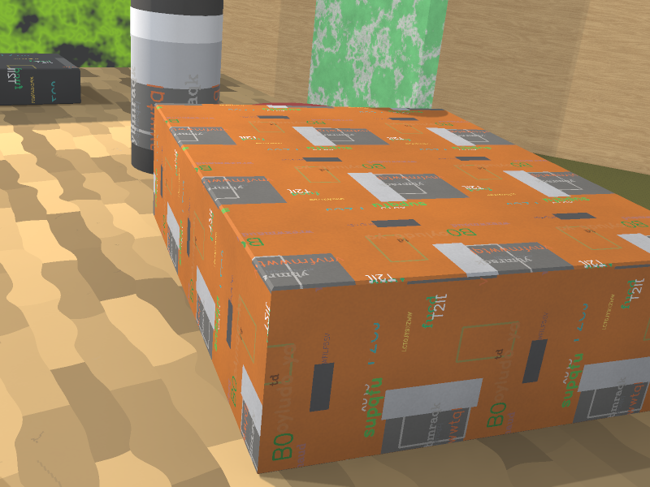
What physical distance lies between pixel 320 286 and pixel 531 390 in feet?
0.284

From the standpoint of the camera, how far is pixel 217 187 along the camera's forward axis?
254mm

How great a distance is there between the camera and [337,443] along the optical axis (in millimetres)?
214

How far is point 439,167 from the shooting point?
0.304 meters

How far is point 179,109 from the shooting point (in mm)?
353

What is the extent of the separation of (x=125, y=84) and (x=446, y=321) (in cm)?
54.3

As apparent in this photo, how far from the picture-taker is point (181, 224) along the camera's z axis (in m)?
0.306

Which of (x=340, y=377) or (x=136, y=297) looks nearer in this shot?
(x=340, y=377)

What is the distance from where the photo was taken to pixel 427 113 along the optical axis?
40.3 centimetres

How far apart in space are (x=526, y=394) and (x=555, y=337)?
0.069 feet

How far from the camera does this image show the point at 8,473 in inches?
7.86

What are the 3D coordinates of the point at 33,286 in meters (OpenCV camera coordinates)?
(-0.118, 0.018, 0.299)

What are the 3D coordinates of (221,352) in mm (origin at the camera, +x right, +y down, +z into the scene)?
(-34, 36, 245)

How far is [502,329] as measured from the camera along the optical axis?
0.717 ft

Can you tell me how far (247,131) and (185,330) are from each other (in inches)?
3.84

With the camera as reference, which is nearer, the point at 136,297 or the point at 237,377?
the point at 237,377

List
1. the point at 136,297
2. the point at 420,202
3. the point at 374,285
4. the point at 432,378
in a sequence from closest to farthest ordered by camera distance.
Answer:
1. the point at 374,285
2. the point at 432,378
3. the point at 420,202
4. the point at 136,297
